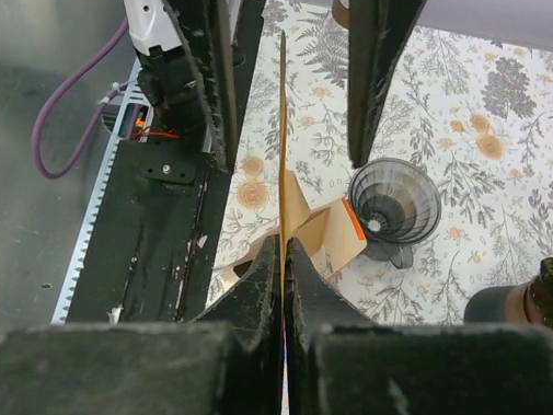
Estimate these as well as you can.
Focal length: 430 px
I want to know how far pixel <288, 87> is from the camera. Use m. Its depth is about 0.618 meters.
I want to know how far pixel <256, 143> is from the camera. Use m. Its depth is about 0.575 meters.
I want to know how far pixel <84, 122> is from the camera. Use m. Its depth is about 0.558 meters.
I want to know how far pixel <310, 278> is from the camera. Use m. Its depth is about 0.104 meters.
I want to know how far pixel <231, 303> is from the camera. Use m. Its depth is about 0.090 meters.
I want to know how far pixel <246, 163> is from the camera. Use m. Its depth is about 0.561 meters.
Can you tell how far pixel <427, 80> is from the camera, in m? Roughly 0.650 meters.
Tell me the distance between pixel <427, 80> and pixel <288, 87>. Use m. Estimated: 0.219 meters.
